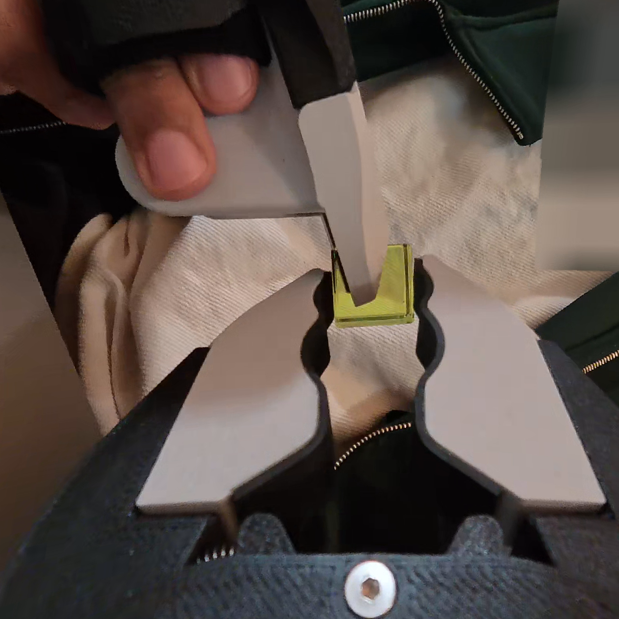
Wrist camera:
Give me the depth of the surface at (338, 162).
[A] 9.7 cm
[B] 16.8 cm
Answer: [A] 9.7 cm
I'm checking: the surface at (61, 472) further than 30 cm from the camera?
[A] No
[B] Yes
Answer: [A] No
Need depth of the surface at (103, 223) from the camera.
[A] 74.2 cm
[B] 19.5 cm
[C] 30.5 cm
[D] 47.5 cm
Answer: [C] 30.5 cm
